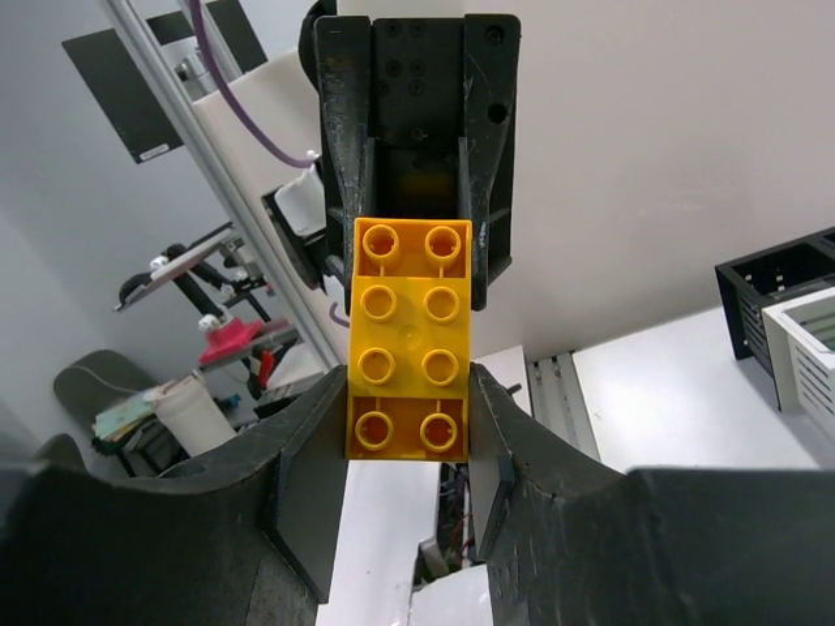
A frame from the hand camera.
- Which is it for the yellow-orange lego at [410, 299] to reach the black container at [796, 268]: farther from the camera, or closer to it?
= farther
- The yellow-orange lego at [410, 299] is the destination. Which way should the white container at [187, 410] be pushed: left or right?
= right
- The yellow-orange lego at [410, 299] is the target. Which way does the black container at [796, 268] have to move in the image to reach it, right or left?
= left
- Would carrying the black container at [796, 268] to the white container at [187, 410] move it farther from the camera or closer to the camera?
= farther
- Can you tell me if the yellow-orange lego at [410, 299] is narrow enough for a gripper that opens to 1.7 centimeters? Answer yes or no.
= no
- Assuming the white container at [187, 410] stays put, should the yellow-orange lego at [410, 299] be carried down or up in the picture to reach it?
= down
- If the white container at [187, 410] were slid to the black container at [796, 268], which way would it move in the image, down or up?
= up
